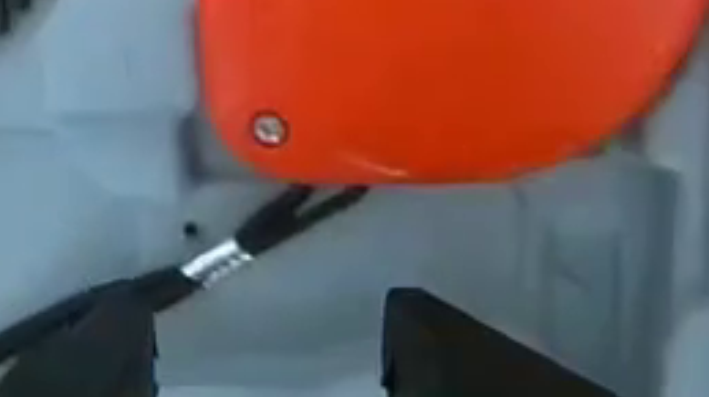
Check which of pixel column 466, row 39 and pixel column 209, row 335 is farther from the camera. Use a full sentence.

Of the two, pixel column 466, row 39 and pixel column 209, row 335, the farther is pixel column 209, row 335.

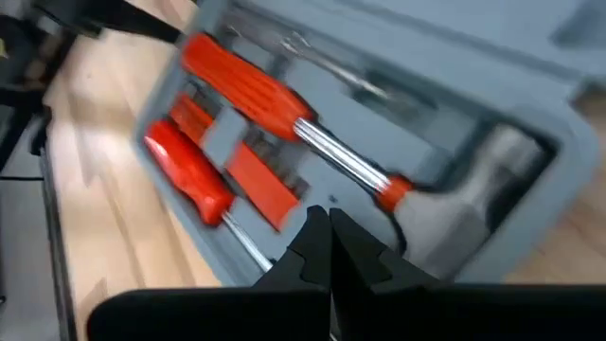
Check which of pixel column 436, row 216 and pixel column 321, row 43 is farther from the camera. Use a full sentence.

Of the two, pixel column 436, row 216 and pixel column 321, row 43, the farther is pixel column 321, row 43.

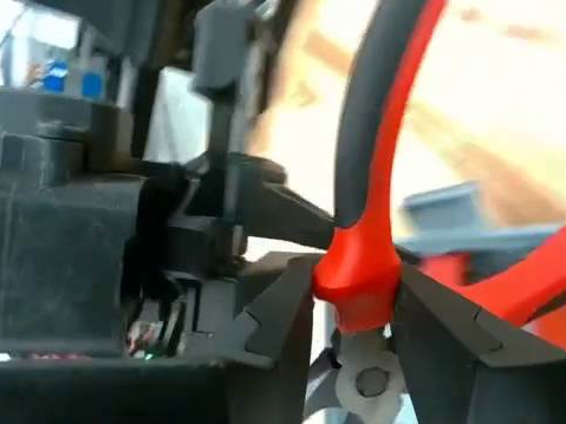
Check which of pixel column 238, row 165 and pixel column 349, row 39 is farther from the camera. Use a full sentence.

Of the two, pixel column 238, row 165 and pixel column 349, row 39, the farther is pixel column 349, row 39.

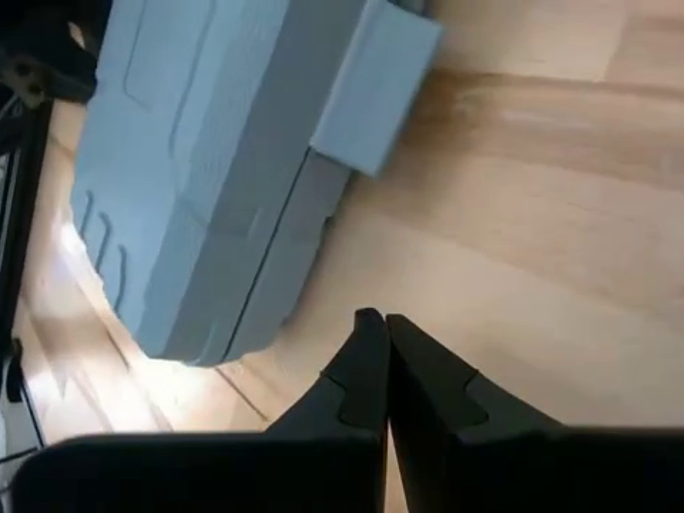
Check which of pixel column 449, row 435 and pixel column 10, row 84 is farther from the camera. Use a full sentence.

Of the two, pixel column 449, row 435 and pixel column 10, row 84, the farther is pixel column 10, row 84.

